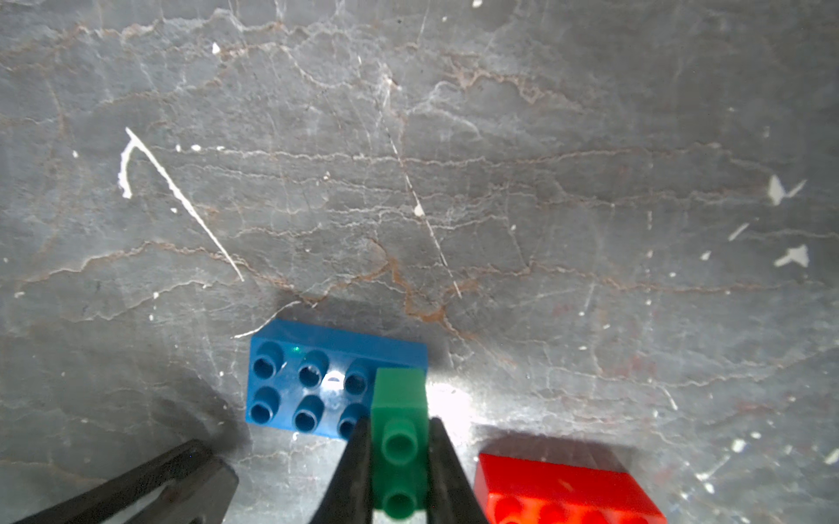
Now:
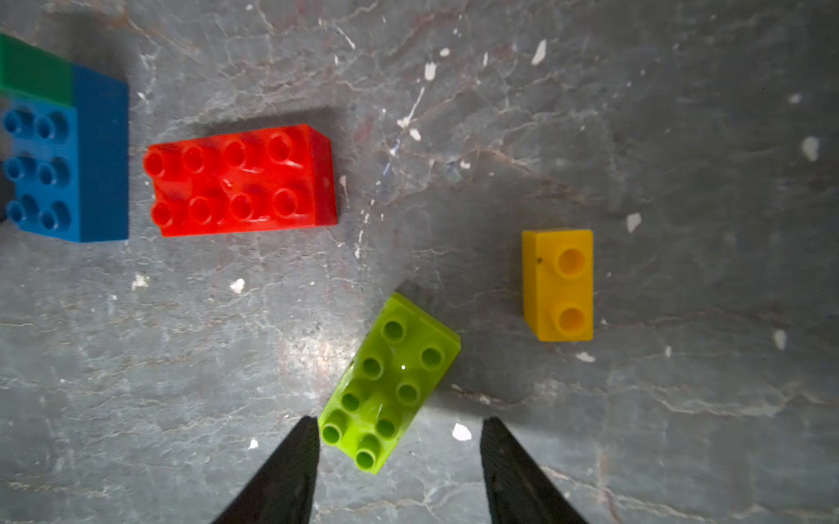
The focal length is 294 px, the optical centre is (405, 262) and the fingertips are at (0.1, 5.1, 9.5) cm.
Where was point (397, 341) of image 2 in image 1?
out of view
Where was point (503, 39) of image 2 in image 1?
[808, 440]
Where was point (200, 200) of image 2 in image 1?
out of view
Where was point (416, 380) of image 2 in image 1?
out of view
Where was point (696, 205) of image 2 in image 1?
out of view
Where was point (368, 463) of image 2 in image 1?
out of view
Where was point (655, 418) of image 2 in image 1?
out of view
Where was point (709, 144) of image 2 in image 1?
out of view
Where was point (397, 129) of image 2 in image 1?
[695, 480]
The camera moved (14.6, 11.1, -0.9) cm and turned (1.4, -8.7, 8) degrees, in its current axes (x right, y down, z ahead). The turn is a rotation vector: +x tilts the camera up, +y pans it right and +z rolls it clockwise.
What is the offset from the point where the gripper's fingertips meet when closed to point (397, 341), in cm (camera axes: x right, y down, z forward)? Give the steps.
Same point in image 1: out of view, so can't triangulate
Depth ≈ 10.4 cm
Right of the camera ≈ -0.3 cm
Down from the camera ≈ 2.6 cm
From the fingertips = (right, down, depth) − fingertips = (-0.3, 2.6, 10.4) − (0.1, 5.1, 9.5) = (-0.4, -2.5, 0.9) cm
If I closed now, would that point be between the fingertips? no
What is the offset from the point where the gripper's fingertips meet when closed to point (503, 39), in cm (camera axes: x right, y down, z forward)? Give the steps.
Same point in image 1: (808, 440)
Lens distortion: small
Corrected for the turn = (808, 440) rotated by (-1.4, 8.7, -8) degrees = (1013, 424)
Shift in x = 1013 − 503 = 510 px
Pixels from centre = 1013 − 405 = 608 px
Depth = (focal length × move right − pixels from centre × move ahead) / shift = (294 × 14.6 − 608 × (-0.9)) / 510 = (4292.4 − (-547.2)) / 510 = 4839.6 / 510 = 9.5 cm
Right of the camera ≈ 3.2 cm
Down from the camera ≈ -6.7 cm
From the fingertips = (right, down, depth) − fingertips = (3.2, -6.7, 9.5) − (0.1, 5.1, 9.5) = (3.1, -11.8, 0.0) cm
If I closed now, would that point be between the fingertips? no
